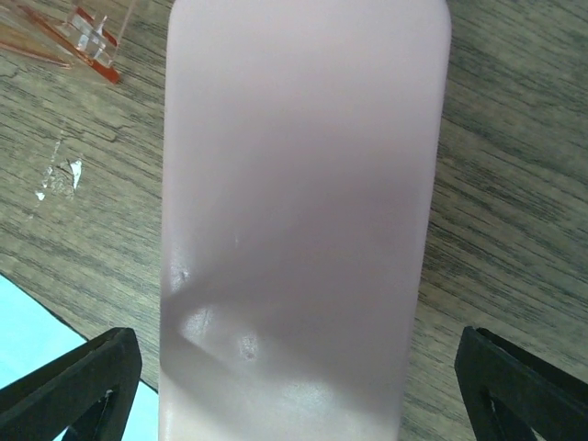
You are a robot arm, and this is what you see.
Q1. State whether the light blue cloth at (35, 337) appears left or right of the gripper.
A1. left

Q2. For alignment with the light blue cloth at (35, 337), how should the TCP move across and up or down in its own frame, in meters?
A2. left by 0.105 m and down by 0.032 m

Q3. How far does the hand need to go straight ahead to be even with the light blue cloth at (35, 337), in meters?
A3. 0.036 m

